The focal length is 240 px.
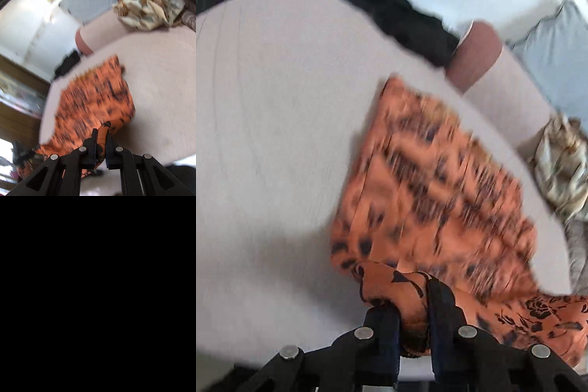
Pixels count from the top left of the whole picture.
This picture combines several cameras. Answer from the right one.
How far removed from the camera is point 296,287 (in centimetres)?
17.8

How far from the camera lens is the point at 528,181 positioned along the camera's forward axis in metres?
0.677

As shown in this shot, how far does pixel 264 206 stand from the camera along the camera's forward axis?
0.616 feet

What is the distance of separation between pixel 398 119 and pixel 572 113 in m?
0.853

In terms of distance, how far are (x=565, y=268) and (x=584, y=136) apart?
0.507 meters

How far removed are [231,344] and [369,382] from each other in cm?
14.1

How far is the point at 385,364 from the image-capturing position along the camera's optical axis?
63 mm

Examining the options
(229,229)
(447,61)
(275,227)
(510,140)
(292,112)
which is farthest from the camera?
(510,140)

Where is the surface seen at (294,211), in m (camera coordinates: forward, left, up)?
(0.203, 0.087, -0.012)

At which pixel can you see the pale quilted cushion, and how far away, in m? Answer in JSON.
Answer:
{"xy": [236, 159], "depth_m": 0.186}

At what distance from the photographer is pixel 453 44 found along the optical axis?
541 mm

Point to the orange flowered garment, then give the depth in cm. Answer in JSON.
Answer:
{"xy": [435, 198], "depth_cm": 29.8}

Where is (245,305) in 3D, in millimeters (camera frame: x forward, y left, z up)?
(146, 115, -79)

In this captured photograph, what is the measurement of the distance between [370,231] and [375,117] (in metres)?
0.157

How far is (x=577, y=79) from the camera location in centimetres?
62.2

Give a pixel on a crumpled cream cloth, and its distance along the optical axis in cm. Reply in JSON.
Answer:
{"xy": [574, 174], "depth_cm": 62.6}

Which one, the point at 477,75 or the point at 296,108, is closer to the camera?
the point at 296,108

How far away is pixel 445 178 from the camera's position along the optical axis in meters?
0.326

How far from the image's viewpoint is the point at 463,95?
0.632 meters

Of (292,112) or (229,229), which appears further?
(292,112)
